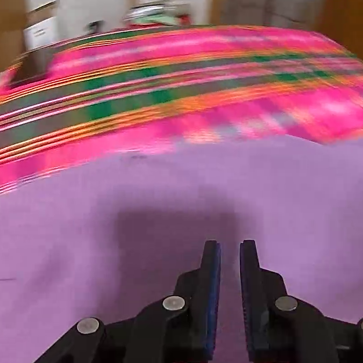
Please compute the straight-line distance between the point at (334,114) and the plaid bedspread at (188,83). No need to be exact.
20 centimeters.

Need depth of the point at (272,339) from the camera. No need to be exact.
6 centimeters.

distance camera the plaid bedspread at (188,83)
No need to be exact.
36 centimeters.

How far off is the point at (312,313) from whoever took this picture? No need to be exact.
7 centimeters.

